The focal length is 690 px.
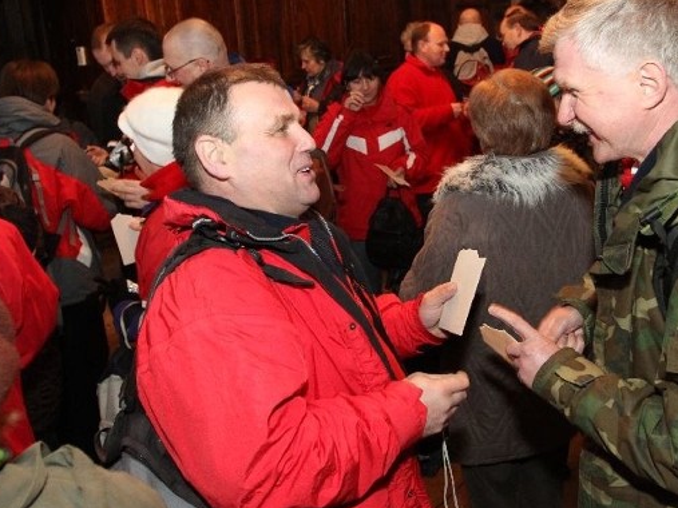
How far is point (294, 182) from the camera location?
1.52 metres

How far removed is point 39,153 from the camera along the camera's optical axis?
10.5 ft

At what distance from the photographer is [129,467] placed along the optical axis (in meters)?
1.36

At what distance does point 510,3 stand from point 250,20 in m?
3.98

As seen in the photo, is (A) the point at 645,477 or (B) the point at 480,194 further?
(B) the point at 480,194

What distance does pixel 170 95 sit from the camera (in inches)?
89.8

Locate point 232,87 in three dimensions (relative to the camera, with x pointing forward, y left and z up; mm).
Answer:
(1502, 234, 364)

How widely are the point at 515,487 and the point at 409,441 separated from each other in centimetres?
112

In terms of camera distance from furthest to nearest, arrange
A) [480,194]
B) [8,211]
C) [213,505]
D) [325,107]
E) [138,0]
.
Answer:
[138,0] > [325,107] > [8,211] > [480,194] > [213,505]

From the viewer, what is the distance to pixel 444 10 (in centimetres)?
967

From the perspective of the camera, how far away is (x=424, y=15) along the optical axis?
9323 mm

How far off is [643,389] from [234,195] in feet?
3.03

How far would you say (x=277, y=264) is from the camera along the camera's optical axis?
1.42 meters

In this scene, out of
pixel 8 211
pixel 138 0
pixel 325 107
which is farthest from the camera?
pixel 138 0

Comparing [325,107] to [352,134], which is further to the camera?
[325,107]

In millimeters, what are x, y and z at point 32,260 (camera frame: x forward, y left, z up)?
(2429, 1072, -20)

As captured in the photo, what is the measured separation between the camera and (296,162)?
153cm

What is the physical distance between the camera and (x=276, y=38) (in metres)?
7.38

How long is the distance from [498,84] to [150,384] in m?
1.47

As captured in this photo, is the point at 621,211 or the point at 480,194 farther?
the point at 480,194

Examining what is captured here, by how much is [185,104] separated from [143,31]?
2.44 metres

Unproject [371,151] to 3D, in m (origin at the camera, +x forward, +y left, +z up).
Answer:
(4.15, -0.19, 0.62)

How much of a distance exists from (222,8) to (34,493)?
6657 millimetres
